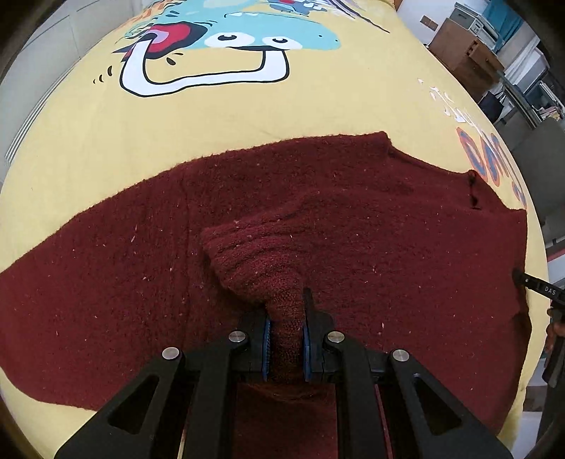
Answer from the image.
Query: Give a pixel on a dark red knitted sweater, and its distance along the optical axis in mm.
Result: (388, 247), 139 millimeters
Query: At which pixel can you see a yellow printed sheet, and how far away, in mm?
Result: (247, 113), 175 millimeters
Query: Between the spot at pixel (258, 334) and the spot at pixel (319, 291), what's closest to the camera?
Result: spot at pixel (258, 334)
